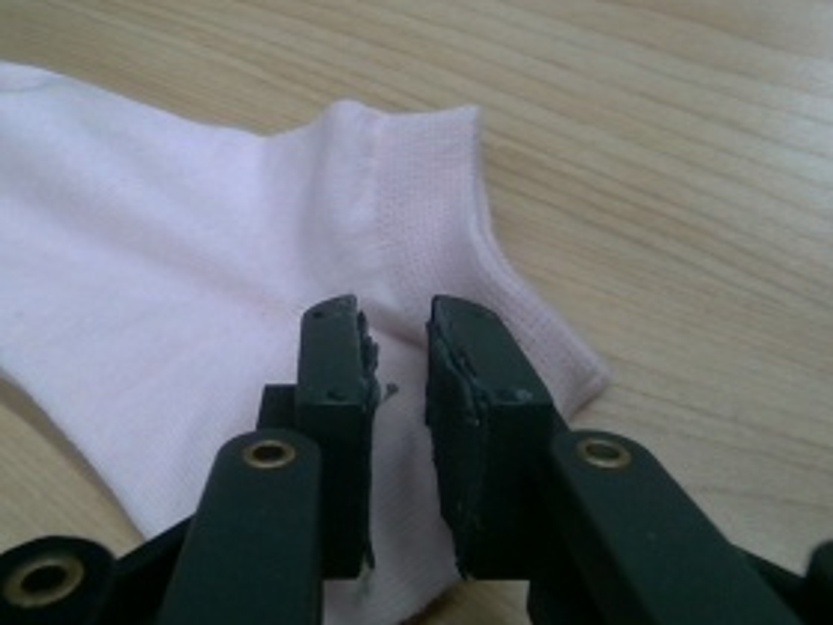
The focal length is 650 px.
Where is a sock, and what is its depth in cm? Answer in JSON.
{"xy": [114, 251], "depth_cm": 13.0}
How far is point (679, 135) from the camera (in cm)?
13.6
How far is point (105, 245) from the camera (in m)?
0.131
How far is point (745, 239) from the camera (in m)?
0.121
